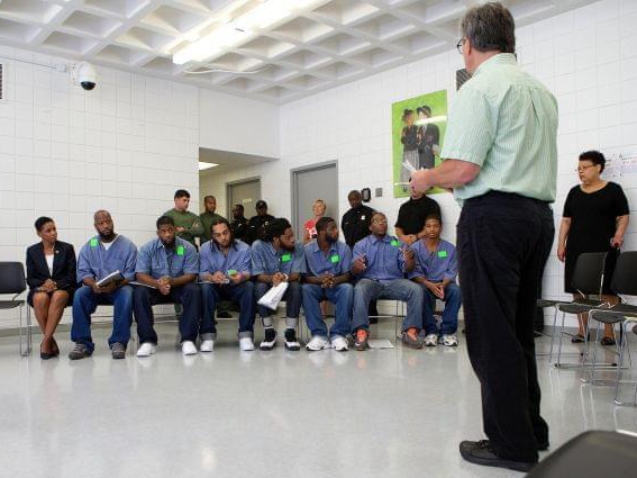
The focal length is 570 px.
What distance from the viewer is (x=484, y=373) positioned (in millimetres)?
1929

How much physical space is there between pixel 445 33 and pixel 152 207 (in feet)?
13.7

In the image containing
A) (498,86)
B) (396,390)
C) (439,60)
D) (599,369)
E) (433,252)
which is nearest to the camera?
(498,86)

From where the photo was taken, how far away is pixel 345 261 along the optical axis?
5.12 m

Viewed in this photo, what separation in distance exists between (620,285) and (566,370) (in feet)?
2.35

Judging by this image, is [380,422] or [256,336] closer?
[380,422]

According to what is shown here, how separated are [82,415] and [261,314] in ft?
7.18

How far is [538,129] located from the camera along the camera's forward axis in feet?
6.33

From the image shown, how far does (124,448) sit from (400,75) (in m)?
6.00

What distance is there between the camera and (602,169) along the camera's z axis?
504 cm

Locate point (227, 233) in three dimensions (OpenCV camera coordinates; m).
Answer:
(-0.81, -0.05, 5.02)

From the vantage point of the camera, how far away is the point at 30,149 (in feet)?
21.1

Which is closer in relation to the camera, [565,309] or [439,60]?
[565,309]

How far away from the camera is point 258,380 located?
356 centimetres

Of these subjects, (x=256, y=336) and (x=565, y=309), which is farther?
(x=256, y=336)

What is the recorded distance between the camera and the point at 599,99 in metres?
5.47

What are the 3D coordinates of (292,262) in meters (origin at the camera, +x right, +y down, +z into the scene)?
(-0.23, 0.21, 5.00)

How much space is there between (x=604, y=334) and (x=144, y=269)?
404cm

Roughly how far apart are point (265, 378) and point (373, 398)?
837 millimetres

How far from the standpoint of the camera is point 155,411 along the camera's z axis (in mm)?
2860

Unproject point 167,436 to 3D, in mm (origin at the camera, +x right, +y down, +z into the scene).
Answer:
(-649, 852, 2432)

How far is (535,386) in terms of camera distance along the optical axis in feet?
6.85

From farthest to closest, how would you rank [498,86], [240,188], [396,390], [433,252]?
[240,188] > [433,252] > [396,390] > [498,86]
